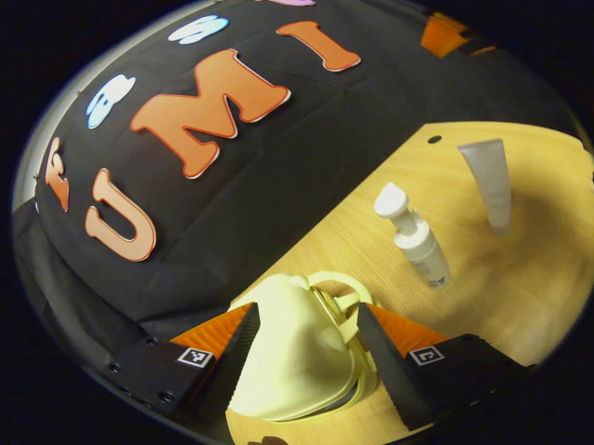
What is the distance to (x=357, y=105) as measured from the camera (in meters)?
0.526

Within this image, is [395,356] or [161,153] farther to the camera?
[161,153]

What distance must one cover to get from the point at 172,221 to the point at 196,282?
274mm

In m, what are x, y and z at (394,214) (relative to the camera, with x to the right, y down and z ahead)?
(0.097, -0.009, 0.181)

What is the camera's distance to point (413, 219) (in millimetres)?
193

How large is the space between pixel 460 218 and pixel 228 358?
0.452m

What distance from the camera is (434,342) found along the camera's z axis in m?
0.070

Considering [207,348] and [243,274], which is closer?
[207,348]

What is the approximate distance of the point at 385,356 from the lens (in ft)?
0.242

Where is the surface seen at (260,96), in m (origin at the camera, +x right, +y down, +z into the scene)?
(-0.104, -0.393, 0.432)

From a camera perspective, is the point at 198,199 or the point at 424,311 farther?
the point at 198,199

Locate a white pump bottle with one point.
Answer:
(416, 238)

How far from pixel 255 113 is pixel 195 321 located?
87.6 centimetres

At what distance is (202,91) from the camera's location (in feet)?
1.223

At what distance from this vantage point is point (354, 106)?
52.6 cm

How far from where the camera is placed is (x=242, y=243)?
2.002ft

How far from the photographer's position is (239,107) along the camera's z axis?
435 millimetres

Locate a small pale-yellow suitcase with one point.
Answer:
[295,352]

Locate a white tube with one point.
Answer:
(490, 182)

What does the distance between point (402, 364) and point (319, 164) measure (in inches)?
22.89
